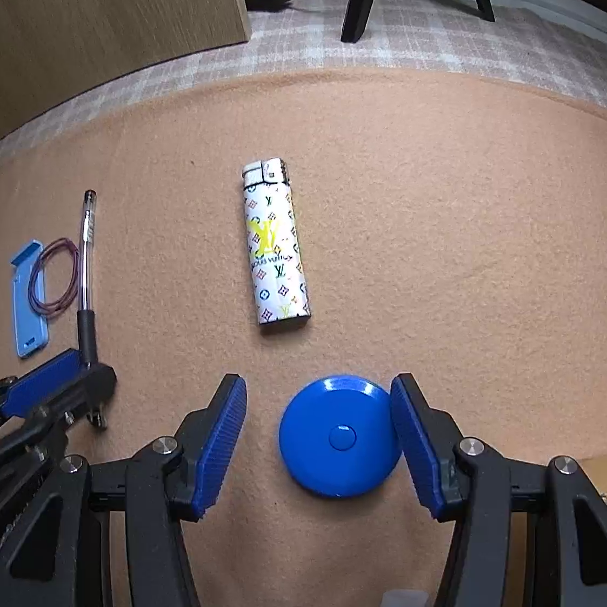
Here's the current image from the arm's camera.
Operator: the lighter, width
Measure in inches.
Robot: 0.9
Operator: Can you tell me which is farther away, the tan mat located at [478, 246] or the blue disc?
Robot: tan mat
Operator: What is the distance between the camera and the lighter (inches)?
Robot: 5.6
